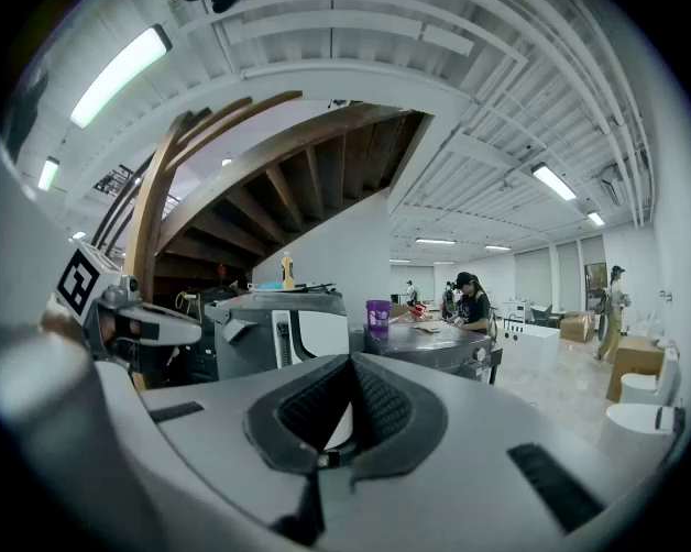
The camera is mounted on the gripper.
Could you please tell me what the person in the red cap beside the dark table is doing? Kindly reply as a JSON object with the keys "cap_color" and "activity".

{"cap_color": "black, not red", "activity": "standing and looking down toward the tabletop"}

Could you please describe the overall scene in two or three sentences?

This is a wide, fisheye view of a large indoor workspace with white walls, a white ceiling with exposed beams and pipes, and bright strip lights. A staircase rises on the left, while several people stand among tables, boxes and white fixtures on the right. Gripper jaws with dark pads fill the foreground.

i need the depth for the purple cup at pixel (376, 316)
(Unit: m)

About 1.00 m.

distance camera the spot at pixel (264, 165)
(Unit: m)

About 0.78 m.

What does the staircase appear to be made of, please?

Brown wood

